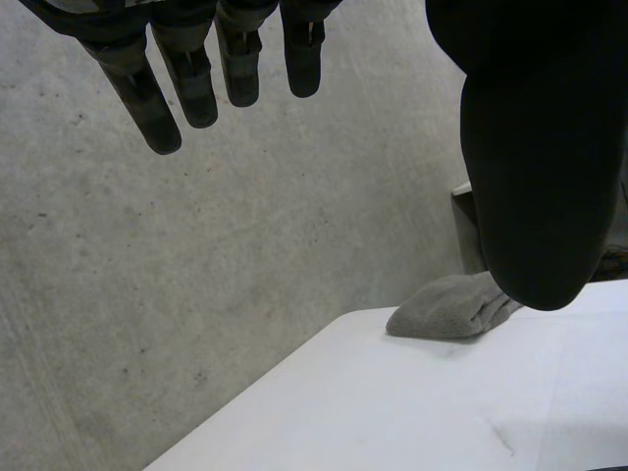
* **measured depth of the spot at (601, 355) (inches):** 18.4
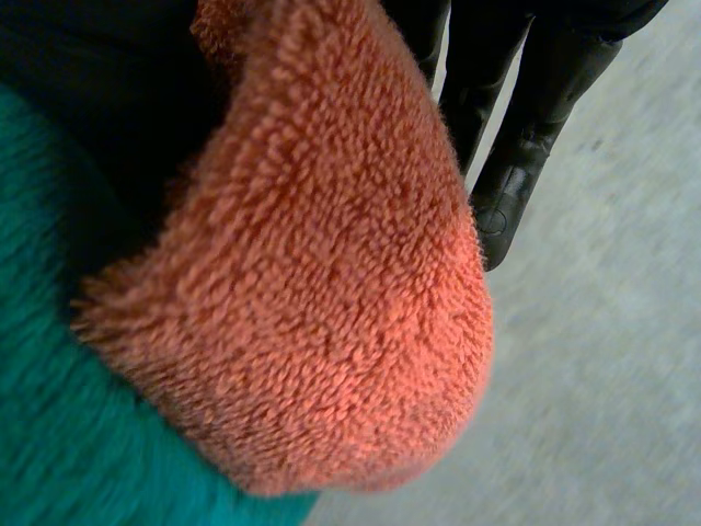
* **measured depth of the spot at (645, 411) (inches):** 20.0
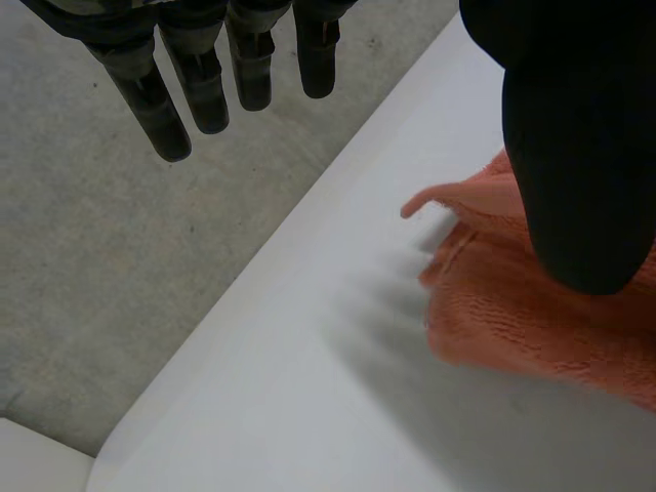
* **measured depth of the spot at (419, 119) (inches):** 18.4
